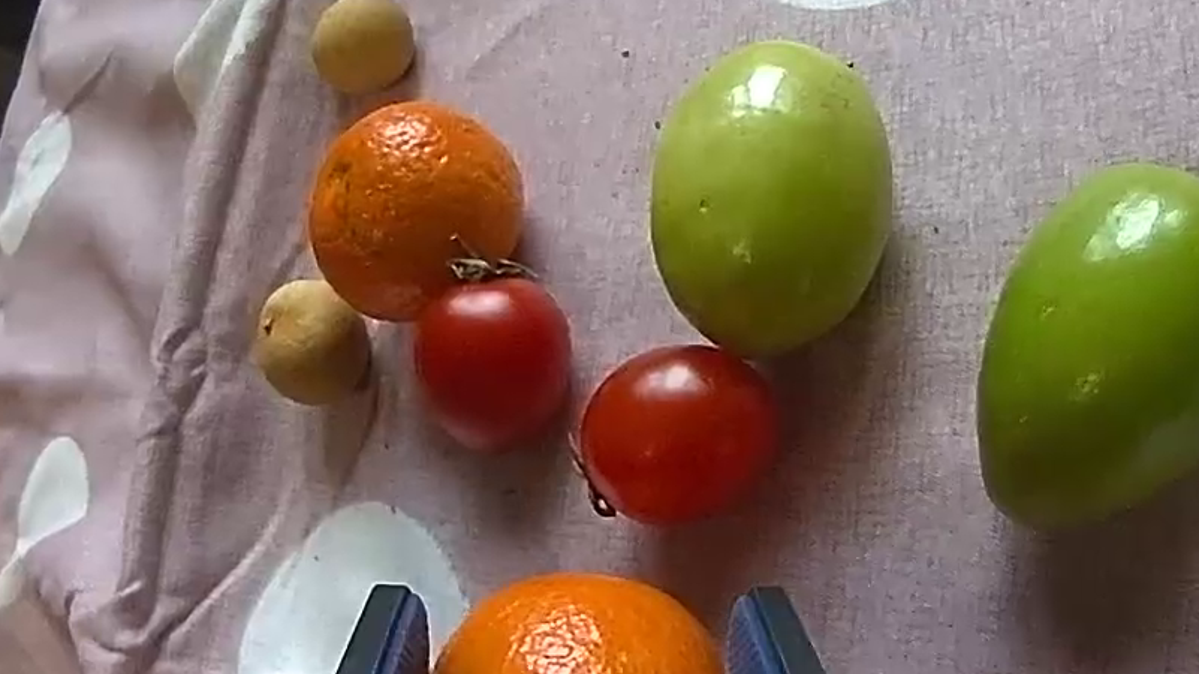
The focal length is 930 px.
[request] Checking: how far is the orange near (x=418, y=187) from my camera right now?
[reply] Roughly 15.9 centimeters from the viewpoint.
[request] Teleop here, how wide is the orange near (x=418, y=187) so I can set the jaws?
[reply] Something like 4.1 centimeters.
